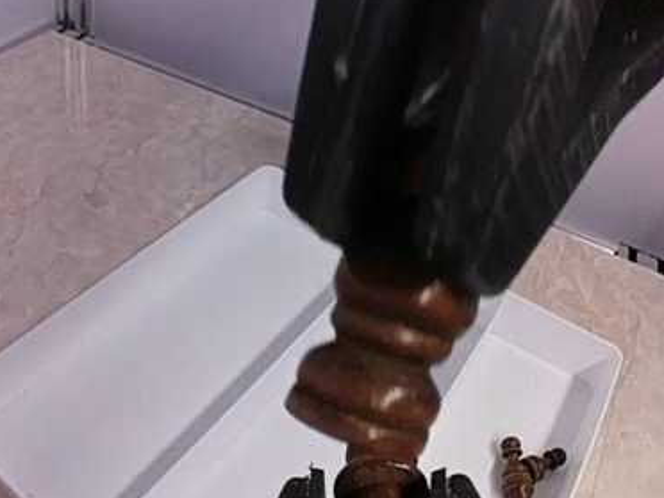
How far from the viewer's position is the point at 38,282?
36.3 cm

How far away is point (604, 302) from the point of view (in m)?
0.432

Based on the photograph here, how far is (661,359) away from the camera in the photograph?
39.7 centimetres

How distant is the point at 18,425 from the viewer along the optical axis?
0.290 m

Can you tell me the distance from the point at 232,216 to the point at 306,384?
1.181 ft

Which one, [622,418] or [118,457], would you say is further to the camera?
[622,418]

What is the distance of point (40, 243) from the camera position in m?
0.388

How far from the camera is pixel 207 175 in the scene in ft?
1.540

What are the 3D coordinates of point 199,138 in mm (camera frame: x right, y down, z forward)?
(-109, -89, 502)

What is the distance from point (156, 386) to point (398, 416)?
0.282m

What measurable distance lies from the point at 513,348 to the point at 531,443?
7.0 cm

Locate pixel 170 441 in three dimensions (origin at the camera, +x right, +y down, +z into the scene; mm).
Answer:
(-82, 98, 304)

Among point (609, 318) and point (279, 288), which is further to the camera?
point (609, 318)

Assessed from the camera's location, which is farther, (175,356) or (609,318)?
(609,318)

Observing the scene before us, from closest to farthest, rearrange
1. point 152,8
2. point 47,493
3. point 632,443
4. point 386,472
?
point 386,472, point 47,493, point 632,443, point 152,8

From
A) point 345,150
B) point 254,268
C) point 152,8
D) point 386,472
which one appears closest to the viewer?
point 345,150

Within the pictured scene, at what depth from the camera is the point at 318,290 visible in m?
0.399

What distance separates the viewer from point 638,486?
319 mm

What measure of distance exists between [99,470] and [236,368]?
96 mm

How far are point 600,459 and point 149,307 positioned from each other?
27.9cm

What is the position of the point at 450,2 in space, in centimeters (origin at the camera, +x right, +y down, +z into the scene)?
(1.2, -2.4, 5.8)

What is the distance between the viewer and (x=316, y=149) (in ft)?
0.200

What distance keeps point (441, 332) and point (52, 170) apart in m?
0.444
